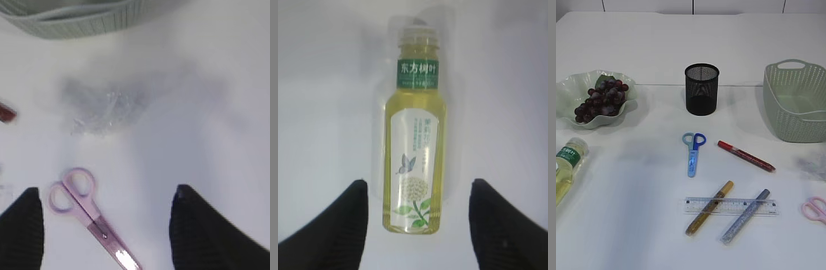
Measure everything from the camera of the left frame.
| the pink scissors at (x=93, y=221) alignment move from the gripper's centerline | Left by 0.008 meters and down by 0.156 meters |
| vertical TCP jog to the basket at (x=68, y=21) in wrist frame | Up by 0.031 meters |
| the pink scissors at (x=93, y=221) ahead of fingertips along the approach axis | 0.171 meters |
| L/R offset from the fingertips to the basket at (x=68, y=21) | Left by 0.027 meters |
